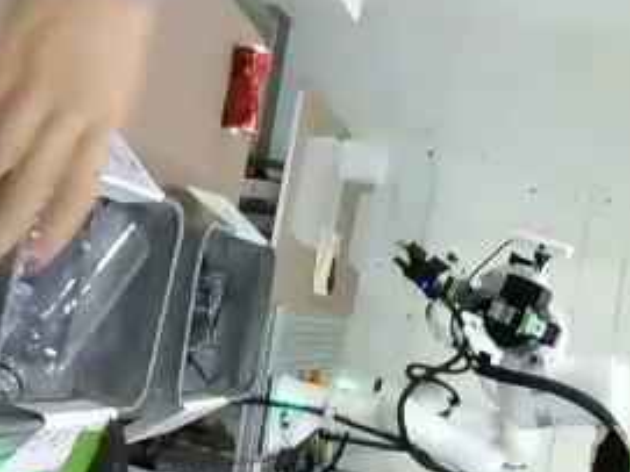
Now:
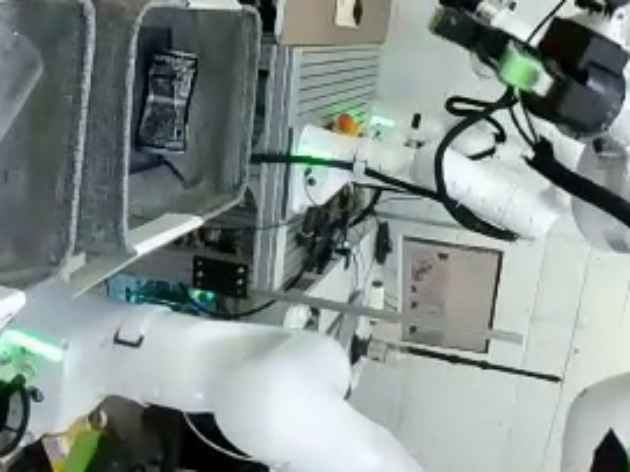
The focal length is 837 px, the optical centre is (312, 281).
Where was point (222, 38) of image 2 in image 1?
[245, 267]
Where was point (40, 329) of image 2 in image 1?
out of view
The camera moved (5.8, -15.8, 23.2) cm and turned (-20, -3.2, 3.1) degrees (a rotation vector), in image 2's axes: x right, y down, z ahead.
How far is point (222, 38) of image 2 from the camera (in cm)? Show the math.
Same point in image 1: (245, 267)
Lens distortion: too large to triangulate
Estimated depth ~ 88.9 cm
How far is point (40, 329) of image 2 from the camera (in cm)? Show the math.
Same point in image 1: out of view, so can't triangulate
Estimated depth ~ 86.4 cm
